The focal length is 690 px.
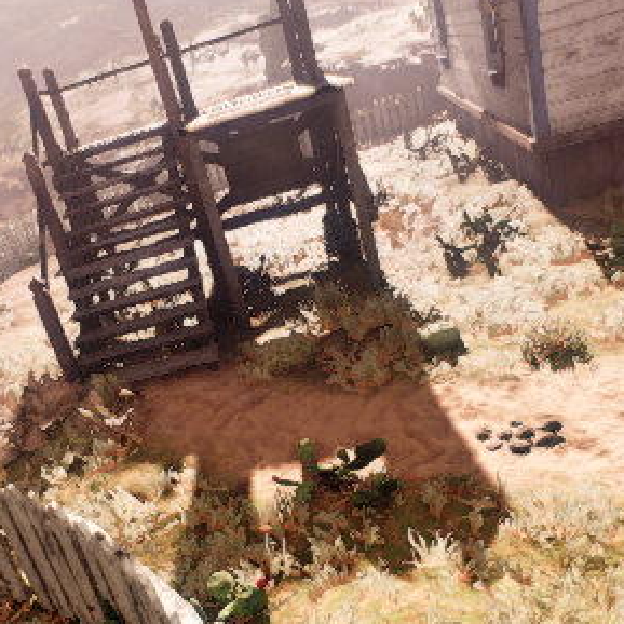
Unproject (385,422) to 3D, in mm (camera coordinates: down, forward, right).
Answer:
(900, 5636, 559)

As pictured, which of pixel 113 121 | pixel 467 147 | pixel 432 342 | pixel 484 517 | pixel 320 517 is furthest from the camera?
pixel 113 121

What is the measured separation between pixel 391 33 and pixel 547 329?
21547mm

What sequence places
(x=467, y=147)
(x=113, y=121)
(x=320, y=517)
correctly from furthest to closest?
(x=113, y=121) > (x=467, y=147) > (x=320, y=517)

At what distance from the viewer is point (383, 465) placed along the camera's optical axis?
503 centimetres

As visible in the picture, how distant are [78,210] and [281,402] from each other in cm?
398

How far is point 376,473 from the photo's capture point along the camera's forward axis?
16.4 ft

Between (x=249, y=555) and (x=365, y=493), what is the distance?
2.82ft

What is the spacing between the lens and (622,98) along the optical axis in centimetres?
928

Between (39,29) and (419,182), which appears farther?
(39,29)

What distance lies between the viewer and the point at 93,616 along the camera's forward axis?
12.7ft

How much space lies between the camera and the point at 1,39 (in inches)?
1588

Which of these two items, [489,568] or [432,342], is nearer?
[489,568]

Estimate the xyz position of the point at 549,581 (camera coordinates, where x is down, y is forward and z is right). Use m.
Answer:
(1.38, 3.62, 1.18)

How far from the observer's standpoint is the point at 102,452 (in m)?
5.88

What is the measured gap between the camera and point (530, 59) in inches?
359

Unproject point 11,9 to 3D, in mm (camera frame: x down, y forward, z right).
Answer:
(-19420, 43552, -19484)

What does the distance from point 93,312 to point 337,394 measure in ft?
10.3

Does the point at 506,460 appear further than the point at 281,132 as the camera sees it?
No

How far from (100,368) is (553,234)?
18.0 ft

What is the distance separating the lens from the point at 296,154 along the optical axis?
29.5ft

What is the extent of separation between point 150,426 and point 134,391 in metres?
0.37

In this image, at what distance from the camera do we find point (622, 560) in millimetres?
3832
